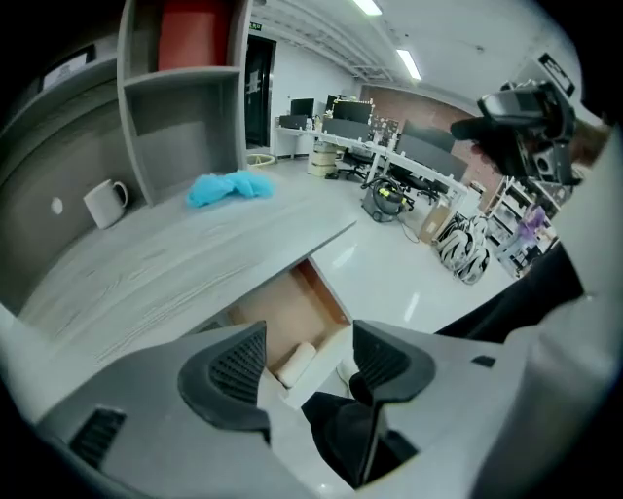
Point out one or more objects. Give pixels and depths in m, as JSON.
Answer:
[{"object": "tabletop", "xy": [196, 258], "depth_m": 0.163}, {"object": "open drawer", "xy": [277, 313], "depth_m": 0.287}]

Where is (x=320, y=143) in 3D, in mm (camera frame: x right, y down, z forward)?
(171, -1883, 2252)

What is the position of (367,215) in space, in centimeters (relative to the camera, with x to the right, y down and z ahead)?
(72.4, -44.8, 179.3)

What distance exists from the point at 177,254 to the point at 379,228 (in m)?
1.79

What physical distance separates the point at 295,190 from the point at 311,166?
2.68m

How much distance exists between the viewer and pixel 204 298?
131mm

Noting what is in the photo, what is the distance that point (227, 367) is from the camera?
0.05 meters

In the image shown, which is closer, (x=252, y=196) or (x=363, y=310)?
(x=252, y=196)

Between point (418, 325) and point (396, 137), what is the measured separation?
2.04m

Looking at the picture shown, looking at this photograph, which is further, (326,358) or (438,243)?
(438,243)

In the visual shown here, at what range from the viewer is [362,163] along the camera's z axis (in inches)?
96.43

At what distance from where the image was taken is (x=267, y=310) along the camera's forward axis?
0.28 meters

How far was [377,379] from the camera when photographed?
2.45 inches

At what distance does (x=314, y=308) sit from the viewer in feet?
1.05

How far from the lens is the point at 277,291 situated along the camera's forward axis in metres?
0.31

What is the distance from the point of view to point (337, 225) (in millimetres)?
243

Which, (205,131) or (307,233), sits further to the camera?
(205,131)

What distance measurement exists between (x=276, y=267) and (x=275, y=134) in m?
3.82
